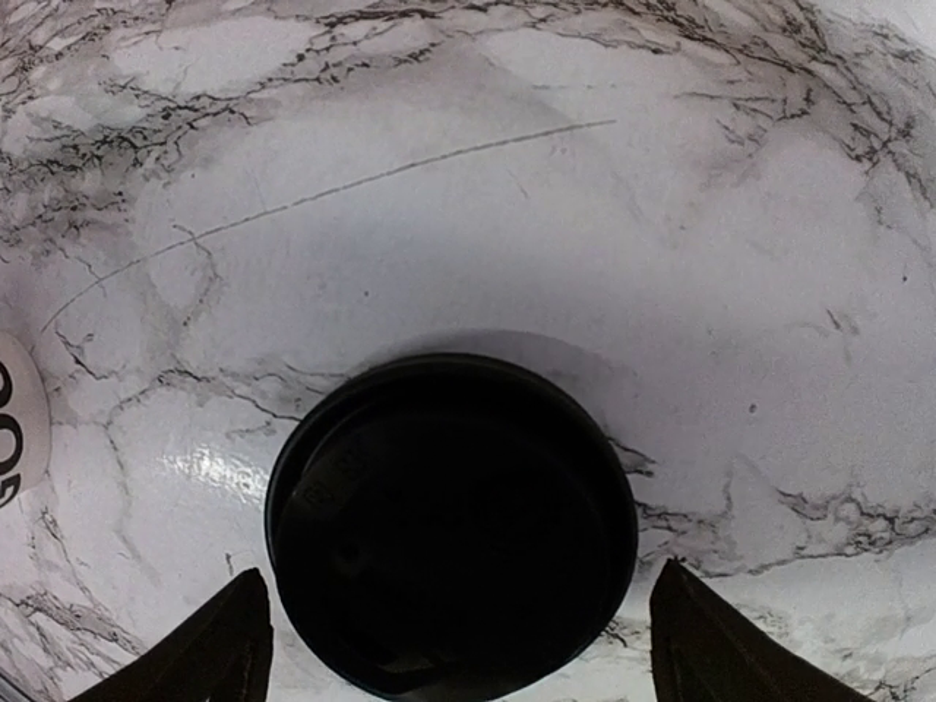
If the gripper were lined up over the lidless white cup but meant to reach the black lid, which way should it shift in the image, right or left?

Right.

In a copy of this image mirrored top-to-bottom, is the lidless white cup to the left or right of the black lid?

Left.

